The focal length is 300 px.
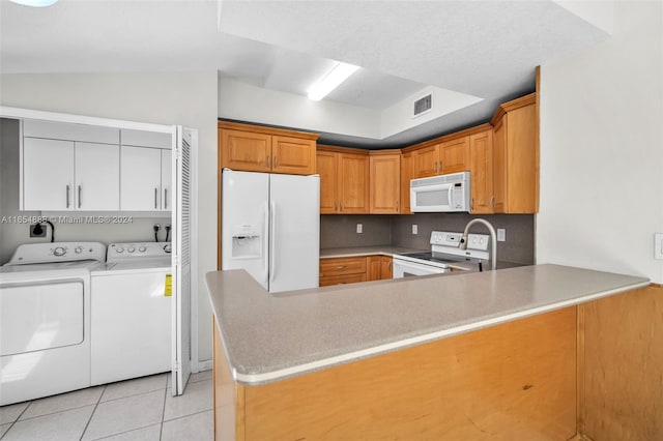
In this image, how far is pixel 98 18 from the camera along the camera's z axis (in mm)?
1677

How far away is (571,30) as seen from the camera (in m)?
1.42

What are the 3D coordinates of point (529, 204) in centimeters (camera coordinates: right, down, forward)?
(140, -11, 211)

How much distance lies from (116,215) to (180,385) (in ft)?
5.31

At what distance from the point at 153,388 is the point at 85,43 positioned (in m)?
2.44

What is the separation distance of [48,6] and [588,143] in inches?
114

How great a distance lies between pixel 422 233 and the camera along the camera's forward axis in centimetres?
395

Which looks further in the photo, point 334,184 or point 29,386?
point 334,184

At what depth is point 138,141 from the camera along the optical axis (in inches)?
103

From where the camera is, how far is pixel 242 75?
9.00 ft

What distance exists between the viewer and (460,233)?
11.0 ft

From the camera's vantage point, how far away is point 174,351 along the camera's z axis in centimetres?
212

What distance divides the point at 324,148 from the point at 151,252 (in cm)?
214

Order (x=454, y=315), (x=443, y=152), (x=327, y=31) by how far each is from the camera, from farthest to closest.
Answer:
(x=443, y=152) > (x=327, y=31) > (x=454, y=315)

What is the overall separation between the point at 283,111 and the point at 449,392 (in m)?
2.79

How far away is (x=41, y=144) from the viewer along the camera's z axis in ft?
7.64

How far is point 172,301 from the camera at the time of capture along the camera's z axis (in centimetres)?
213

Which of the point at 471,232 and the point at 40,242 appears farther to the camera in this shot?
the point at 471,232

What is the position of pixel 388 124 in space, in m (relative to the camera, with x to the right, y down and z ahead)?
(0.67, -1.11, 3.46)

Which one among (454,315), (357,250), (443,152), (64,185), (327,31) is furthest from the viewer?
(357,250)

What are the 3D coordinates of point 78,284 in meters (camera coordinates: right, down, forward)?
(-1.85, 0.46, 2.17)

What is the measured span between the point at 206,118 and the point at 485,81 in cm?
218
